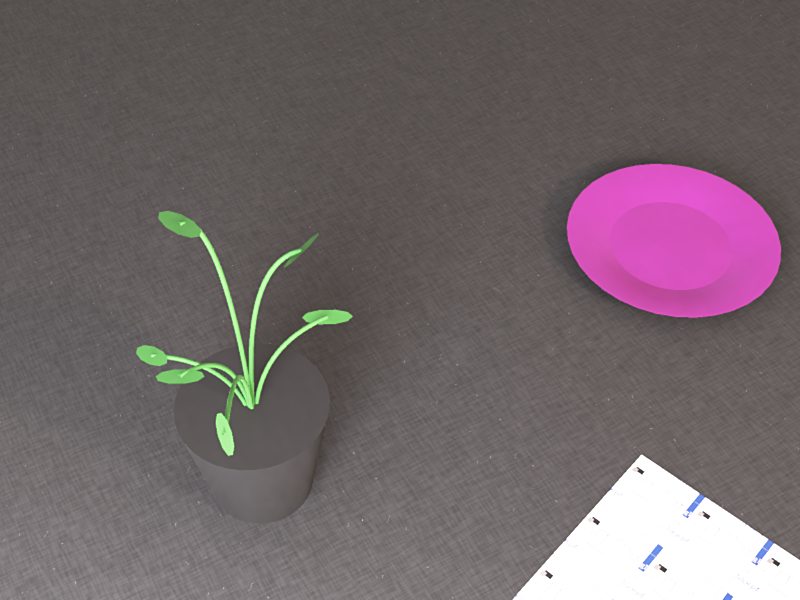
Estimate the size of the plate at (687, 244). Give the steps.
Actual size ≈ 24.9 cm
Edges: (570, 213), (777, 268)
Apparent size = sqrt((777 - 570)^2 + (268 - 213)^2) = 214 px
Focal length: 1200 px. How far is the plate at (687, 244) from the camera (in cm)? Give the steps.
Distance = focal length * actual size / apparent size = 1200 * 24.9 / 214 = 139.6 cm
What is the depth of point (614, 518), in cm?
119.6
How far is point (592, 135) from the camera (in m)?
1.572
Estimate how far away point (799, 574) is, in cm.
115.8
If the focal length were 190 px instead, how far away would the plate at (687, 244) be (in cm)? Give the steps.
Distance = focal length * actual size / apparent size = 190 * 24.9 / 214 = 22.1 cm
